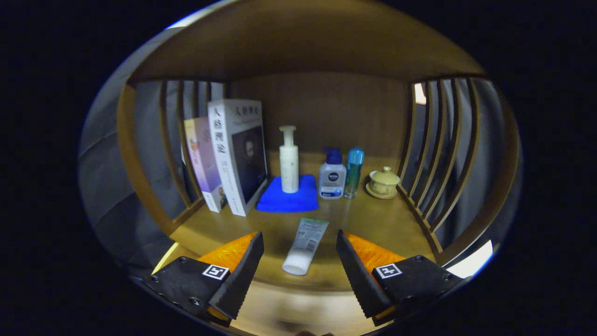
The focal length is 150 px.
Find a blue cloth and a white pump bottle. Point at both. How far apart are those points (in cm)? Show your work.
Blue cloth: at (276, 202), depth ≈ 32.4 cm
White pump bottle: at (289, 148), depth ≈ 32.7 cm
Difference in the image plane ≈ 13.7 cm
Depth difference = 32.7 - 32.4 = 0.3 cm
Straight-line distance = √(difference in the image plane² + depth difference²) = √(13.7² + 0.3²) = 13.7 cm
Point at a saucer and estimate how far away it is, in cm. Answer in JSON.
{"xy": [374, 194], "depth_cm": 35.5}
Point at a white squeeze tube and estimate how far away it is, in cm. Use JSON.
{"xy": [311, 227], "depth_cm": 26.5}
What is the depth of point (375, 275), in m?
0.06
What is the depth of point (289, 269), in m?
0.17
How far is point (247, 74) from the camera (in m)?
0.31
